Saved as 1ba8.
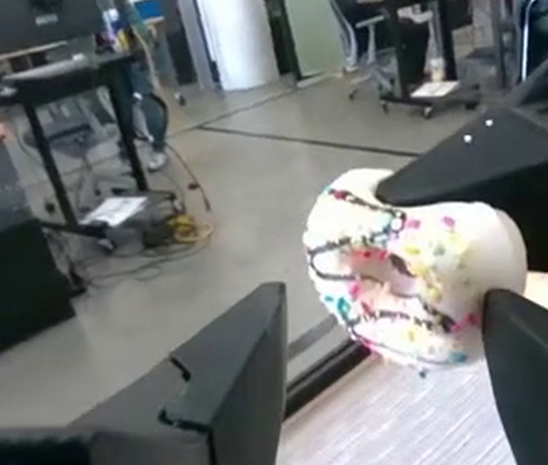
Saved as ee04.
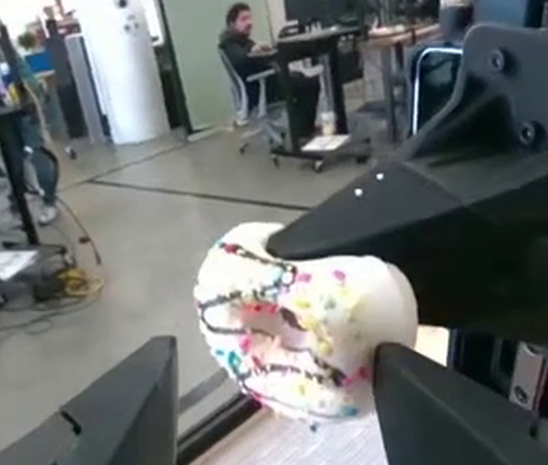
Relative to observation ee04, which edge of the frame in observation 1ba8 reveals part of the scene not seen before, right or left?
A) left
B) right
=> A
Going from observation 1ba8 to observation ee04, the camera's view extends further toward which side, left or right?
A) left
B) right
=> B
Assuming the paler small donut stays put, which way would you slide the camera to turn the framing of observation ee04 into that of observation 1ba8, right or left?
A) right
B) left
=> B
